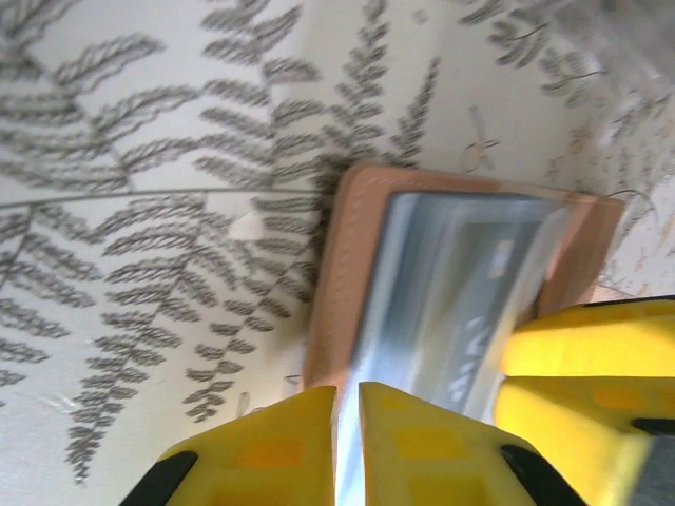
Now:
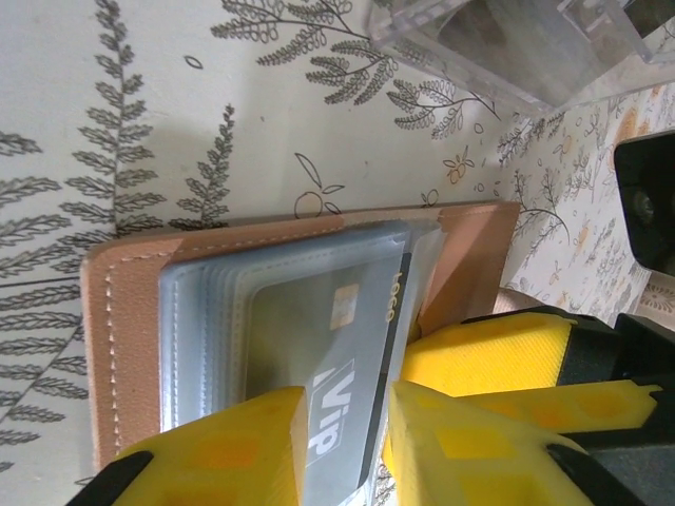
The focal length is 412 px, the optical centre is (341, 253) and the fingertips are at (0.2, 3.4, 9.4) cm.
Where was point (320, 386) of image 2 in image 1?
[470, 332]
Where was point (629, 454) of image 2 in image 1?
out of view
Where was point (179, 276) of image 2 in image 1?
[404, 204]
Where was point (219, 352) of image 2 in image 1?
[421, 277]
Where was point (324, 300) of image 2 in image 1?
[491, 250]
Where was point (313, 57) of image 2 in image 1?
[496, 21]
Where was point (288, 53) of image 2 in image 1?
[480, 15]
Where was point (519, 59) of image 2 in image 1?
[660, 32]
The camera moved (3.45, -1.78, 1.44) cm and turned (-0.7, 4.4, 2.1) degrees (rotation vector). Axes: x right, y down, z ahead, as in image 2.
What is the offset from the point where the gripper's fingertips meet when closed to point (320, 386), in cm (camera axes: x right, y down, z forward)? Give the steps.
Same point in image 1: (470, 332)
Lens distortion: small
Corrected for the turn = (470, 332) rotated by (0.7, -4.4, -2.1) degrees = (438, 321)
Disparity in x = 438 - 320 = 118 px
Pixels from centre = 438 - 341 = 97 px
Depth = (focal length × move right - pixels from centre × move ahead) / disparity = (412 × 3.45 - 97 × 1.44) / 118 = (1421.4 - 139.68) / 118 = 1281.72 / 118 = 10.9 cm
Right of the camera = (x - centre x) × depth / focal length = (320 - 341) × 10.9 / 412 = -0.6 cm
Down from the camera = (y - centre y) × depth / focal length = (386 - 253) × 10.9 / 412 = 3.5 cm
From the fingertips = (right, down, depth) - fingertips = (-0.6, 3.5, 10.9) - (0.2, 3.4, 9.4) = (-0.8, 0.1, 1.5) cm
Would closing now pinch that exact spot? maybe
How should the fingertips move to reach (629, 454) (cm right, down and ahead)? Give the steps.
Same point in image 1: out of view, so can't triangulate
Depth by eye ≈ 7.8 cm
Right of the camera = (x - centre x) × depth / focal length = (629 - 341) × 7.8 / 412 = 5.5 cm
Down from the camera = (y - centre y) × depth / focal length = (454 - 253) × 7.8 / 412 = 3.8 cm
From the fingertips = (right, down, depth) - fingertips = (5.5, 3.8, 7.8) - (0.2, 3.4, 9.4) = (5.3, 0.4, -1.6) cm
Would closing now pinch that exact spot? no
